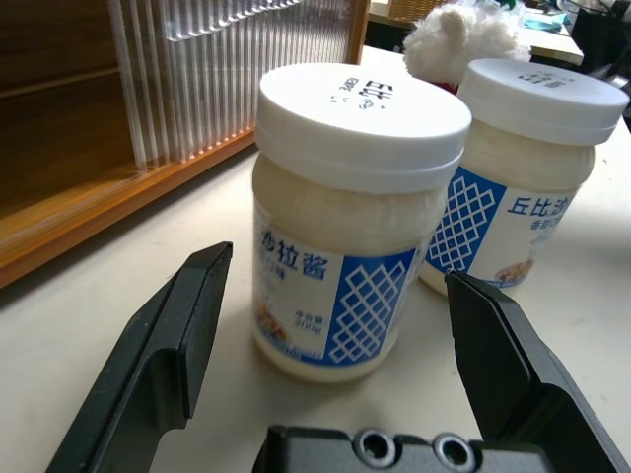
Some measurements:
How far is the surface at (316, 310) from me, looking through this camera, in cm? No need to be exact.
12 cm

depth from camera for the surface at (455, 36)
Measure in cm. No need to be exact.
26 cm

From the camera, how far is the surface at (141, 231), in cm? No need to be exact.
20 cm

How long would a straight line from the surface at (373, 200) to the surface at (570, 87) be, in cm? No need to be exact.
10 cm

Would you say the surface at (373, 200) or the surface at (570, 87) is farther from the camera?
the surface at (570, 87)

